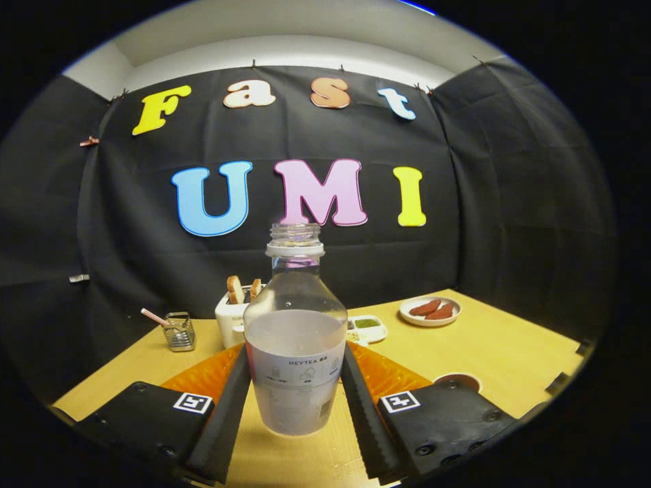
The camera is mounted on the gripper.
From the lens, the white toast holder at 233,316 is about 40 centimetres away.
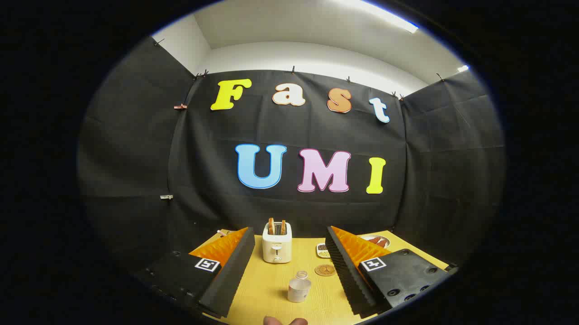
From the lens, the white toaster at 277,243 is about 51 centimetres away.
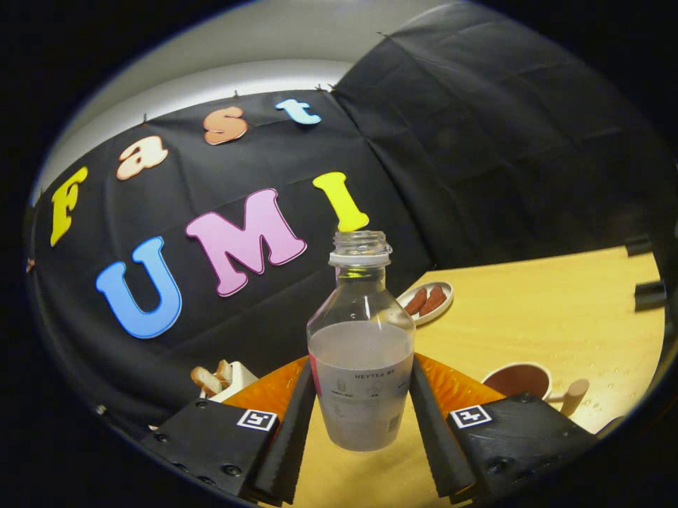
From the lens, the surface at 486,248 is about 92 centimetres away.
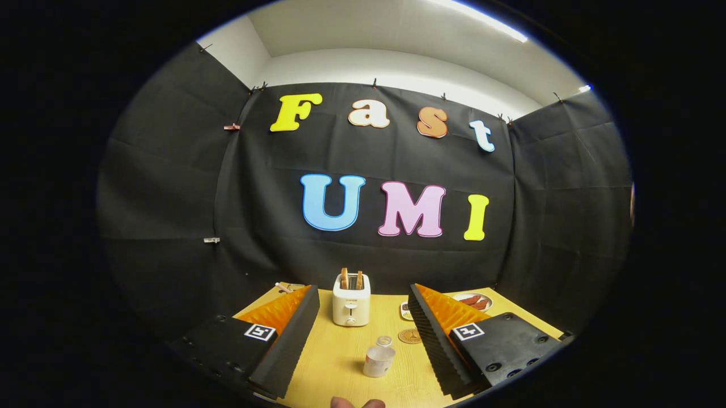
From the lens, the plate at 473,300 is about 66 centimetres away.
